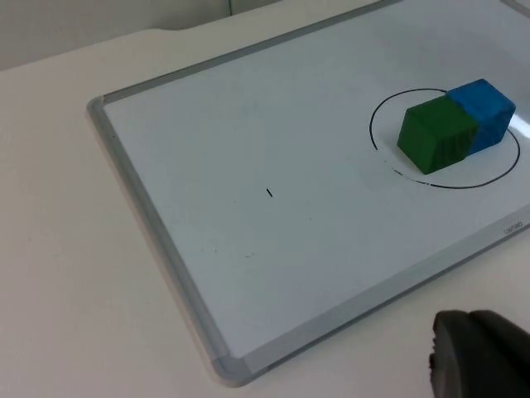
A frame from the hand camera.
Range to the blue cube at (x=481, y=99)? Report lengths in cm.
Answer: 50.8 centimetres.
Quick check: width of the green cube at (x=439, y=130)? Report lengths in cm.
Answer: 7.6 centimetres.
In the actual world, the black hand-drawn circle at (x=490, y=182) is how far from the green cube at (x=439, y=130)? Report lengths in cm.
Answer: 7.9 centimetres.
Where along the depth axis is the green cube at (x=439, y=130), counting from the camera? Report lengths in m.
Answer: 0.483 metres.
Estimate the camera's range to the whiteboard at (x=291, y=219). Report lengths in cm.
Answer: 48.6 centimetres.
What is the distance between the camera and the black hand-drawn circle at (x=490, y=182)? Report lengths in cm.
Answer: 50.7 centimetres.
